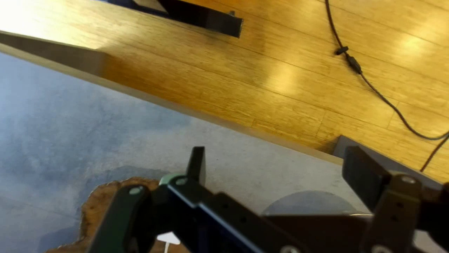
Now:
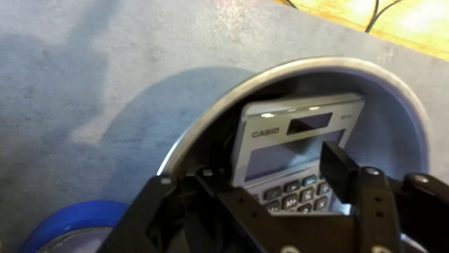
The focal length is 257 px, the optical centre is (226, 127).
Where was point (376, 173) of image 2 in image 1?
on the gripper
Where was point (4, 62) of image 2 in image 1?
[246, 183]
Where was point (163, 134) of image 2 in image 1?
hidden
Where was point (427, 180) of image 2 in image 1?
on the gripper
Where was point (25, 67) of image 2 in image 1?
[251, 186]
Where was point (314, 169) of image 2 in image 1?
out of view
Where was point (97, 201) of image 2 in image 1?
hidden
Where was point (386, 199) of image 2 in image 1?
on the gripper
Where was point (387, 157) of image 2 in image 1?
out of view
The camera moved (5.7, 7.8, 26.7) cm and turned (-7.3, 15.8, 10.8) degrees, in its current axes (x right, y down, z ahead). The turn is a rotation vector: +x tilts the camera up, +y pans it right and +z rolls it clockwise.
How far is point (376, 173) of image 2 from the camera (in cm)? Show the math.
In image 1: it moves with the camera, so can't triangulate
Estimated depth ≈ 12.1 cm
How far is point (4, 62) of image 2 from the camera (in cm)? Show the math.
In image 1: (246, 183)
Lens distortion: small
Without the rotation = (246, 183) rotated by (7.3, -15.8, -10.8) degrees = (182, 152)
Disparity in x = 182 - 4 = 178 px
Pixels from centre = 182 - 226 = -44 px
Depth = (focal length × move right - pixels from centre × move ahead) / disparity = (257 × 5.7 - (-44) × 26.7) / 178 = (1464.9 - (-1174.8)) / 178 = 2639.7 / 178 = 14.8 cm
